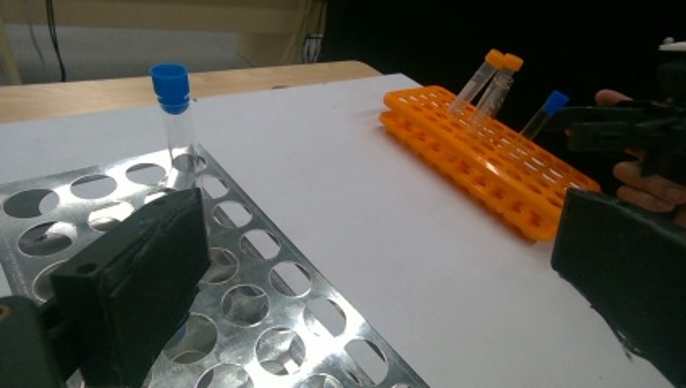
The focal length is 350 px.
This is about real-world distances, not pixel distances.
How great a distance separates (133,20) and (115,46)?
63.6cm

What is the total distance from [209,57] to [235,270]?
215.3cm

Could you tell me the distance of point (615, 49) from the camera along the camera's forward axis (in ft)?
2.765

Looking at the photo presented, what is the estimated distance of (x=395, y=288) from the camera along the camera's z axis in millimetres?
264

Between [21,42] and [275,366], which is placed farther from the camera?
[21,42]

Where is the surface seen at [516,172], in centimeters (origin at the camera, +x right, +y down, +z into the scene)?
(17.9, -2.3, 36.0)

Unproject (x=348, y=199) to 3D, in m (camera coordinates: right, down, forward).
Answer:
(0.006, 0.005, 0.329)

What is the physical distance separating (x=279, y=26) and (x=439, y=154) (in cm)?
156.9

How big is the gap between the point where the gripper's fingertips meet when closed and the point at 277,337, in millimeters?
68

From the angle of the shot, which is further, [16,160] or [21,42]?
[21,42]

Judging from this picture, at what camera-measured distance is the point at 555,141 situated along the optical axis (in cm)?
94.5

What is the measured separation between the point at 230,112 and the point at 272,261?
0.273m

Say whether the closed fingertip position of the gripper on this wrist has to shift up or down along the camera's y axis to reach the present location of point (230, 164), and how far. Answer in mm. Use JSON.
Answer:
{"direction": "up", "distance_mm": 30}

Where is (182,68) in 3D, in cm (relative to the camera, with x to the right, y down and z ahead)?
(-7.6, -5.9, 16.5)

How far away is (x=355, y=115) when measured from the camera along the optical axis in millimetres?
465

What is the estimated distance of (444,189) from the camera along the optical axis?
386 mm

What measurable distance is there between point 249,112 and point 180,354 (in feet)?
1.052

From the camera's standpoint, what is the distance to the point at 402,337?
0.768ft

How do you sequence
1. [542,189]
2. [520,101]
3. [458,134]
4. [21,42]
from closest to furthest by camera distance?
[542,189]
[458,134]
[520,101]
[21,42]

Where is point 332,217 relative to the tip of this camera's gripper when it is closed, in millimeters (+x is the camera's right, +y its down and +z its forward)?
(-19, 18, 193)

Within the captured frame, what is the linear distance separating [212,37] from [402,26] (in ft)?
4.694

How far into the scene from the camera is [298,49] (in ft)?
5.870

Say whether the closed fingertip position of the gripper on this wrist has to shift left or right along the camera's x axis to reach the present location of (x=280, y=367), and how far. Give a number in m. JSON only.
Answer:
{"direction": "left", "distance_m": 0.032}

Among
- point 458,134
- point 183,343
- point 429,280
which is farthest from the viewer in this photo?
point 458,134

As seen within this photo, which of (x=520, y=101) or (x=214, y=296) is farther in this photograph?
(x=520, y=101)

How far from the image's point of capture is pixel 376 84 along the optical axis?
1.867ft

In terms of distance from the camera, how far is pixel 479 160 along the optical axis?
1.188 ft
